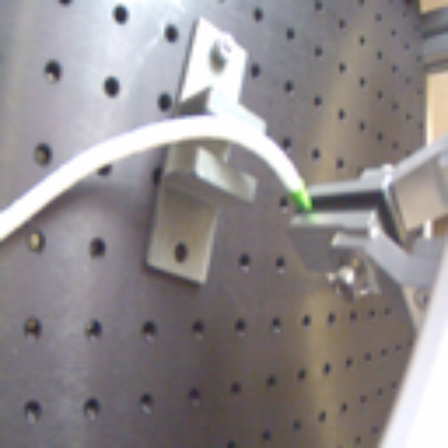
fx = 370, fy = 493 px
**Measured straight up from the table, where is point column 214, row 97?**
0.029 m.

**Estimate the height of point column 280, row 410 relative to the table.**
0.000 m.

